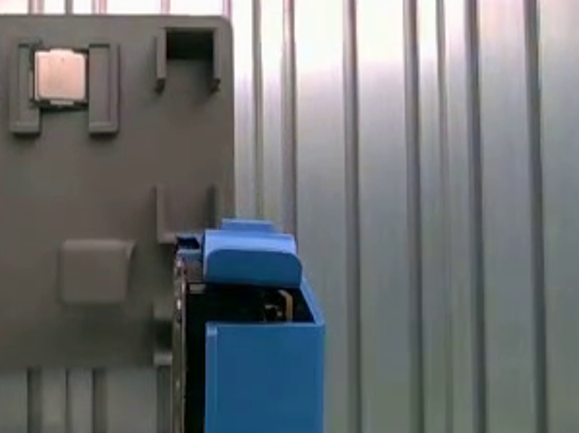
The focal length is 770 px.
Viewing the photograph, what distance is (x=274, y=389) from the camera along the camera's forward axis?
0.125 m

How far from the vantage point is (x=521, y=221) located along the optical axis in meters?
0.509

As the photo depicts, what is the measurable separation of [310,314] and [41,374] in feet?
1.212

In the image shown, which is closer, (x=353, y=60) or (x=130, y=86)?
(x=130, y=86)

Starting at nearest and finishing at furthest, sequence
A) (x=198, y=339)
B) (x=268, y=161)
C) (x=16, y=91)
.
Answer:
(x=198, y=339) → (x=16, y=91) → (x=268, y=161)

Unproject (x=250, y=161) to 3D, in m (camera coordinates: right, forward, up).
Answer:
(-0.025, 0.480, 0.035)

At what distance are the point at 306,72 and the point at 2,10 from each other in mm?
194

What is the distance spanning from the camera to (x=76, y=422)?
0.462 meters

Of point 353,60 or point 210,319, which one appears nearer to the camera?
point 210,319

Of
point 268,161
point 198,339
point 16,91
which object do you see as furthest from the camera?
point 268,161

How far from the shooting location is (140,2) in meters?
0.467

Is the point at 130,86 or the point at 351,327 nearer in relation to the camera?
the point at 130,86

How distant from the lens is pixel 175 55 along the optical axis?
1.520 ft

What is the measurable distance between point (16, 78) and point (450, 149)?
0.898 ft

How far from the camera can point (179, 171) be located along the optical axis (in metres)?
0.465

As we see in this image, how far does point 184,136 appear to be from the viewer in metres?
0.465

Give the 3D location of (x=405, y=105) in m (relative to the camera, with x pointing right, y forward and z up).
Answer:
(0.073, 0.499, 0.072)

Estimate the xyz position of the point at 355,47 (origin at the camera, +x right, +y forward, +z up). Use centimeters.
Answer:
(4.1, 49.3, 10.8)

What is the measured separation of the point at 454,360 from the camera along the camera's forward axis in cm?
50.1

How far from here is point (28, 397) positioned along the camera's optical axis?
457mm

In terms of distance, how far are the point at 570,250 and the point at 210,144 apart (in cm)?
24.0

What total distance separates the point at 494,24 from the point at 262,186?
0.605 ft

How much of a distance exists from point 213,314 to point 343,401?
0.373 metres
